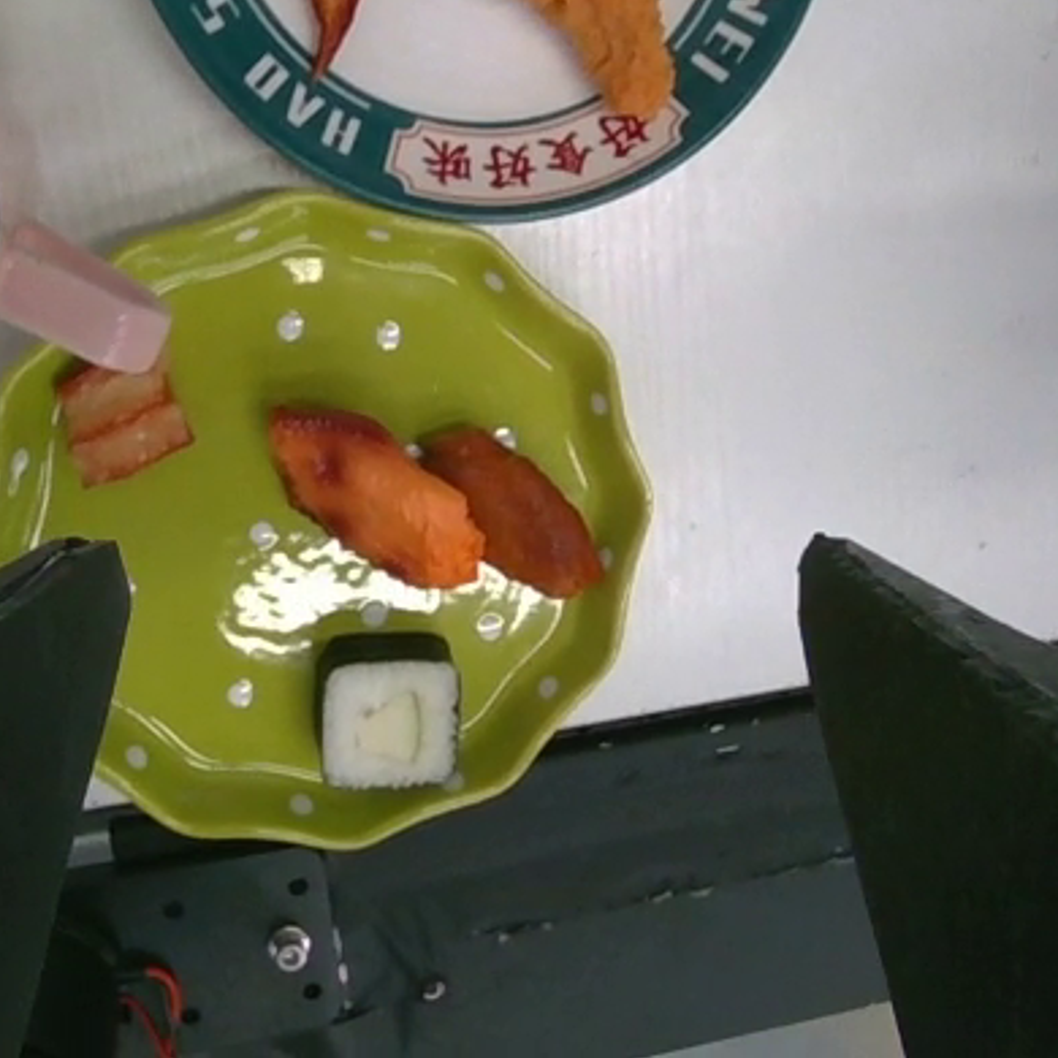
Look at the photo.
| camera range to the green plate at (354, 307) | 34.4 cm |
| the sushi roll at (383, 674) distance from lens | 34.3 cm |
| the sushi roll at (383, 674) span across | 4.1 cm |
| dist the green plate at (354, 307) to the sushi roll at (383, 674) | 10.7 cm |
